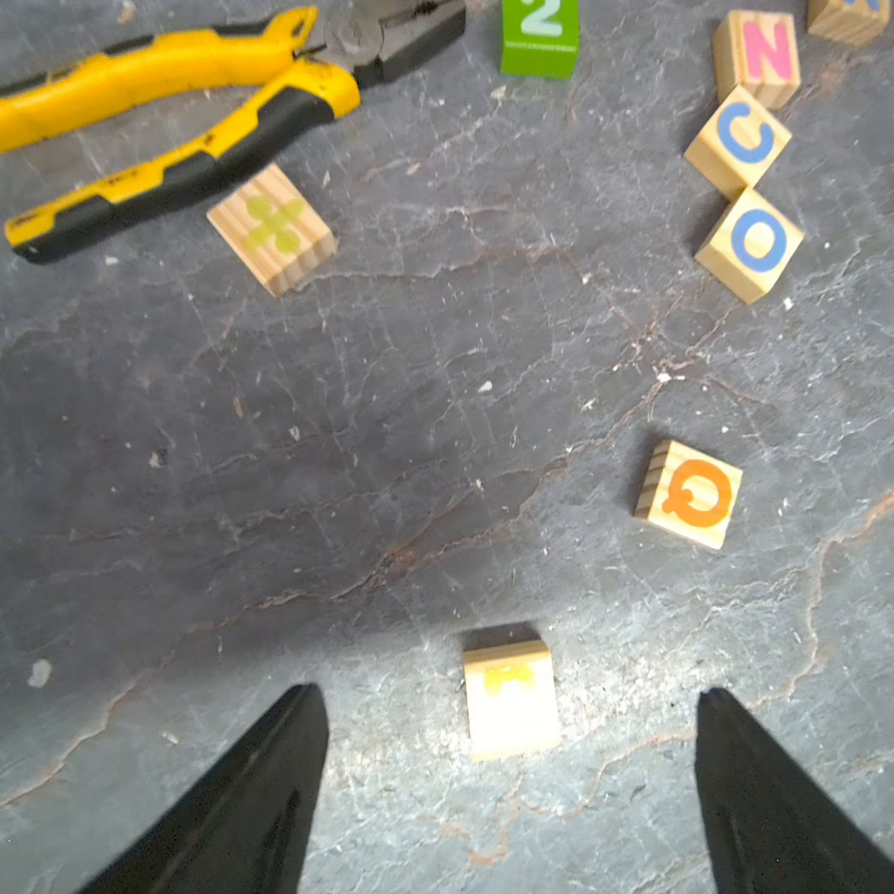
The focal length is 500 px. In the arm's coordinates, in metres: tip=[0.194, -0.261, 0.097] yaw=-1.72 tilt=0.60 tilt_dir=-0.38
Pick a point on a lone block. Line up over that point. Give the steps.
Lone block: pixel (511, 720)
Going straight down, the gripper lands at: (468, 611)
Offset right in the picture ≈ 0.014 m
Offset up in the picture ≈ -0.030 m
Picture right, in the arm's axes = (cos(yaw), sin(yaw)) = (cos(-1.72), sin(-1.72)) = (-0.149, -0.989)
Picture up, in the arm's axes = (-sin(yaw), cos(yaw)) = (0.989, -0.149)
Move = offset right * picture right + offset up * picture up = 0.014 * (-0.149, -0.989) + (-0.030) * (0.989, -0.149) = (-0.032, -0.009) m
Goal = tip + move = (0.194, -0.261) + (-0.032, -0.009) = (0.162, -0.270) m
Length of the move = sqrt((-0.032)^2 + (-0.009)^2) = 0.033 m
Lined up before moving (within 0.02 m)? 0.033 >= 0.02, so no
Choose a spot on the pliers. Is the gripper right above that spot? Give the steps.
Pliers: pixel (310, 91)
Going straight down, the gripper lands at: (468, 611)
Offset right in the picture ≈ -0.057 m
Offset up in the picture ≈ 0.171 m
Picture right, in the arm's axes = (cos(yaw), sin(yaw)) = (cos(-1.72), sin(-1.72)) = (-0.149, -0.989)
Picture up, in the arm's axes = (-sin(yaw), cos(yaw)) = (0.989, -0.149)
Move = offset right * picture right + offset up * picture up = -0.057 * (-0.149, -0.989) + 0.171 * (0.989, -0.149) = (0.178, 0.031) m
Goal = tip + move = (0.194, -0.261) + (0.178, 0.031) = (0.372, -0.230) m
Length of the move = sqrt(0.178^2 + 0.031^2) = 0.181 m
Lined up (within 0.02 m)? 0.181 >= 0.02, so no
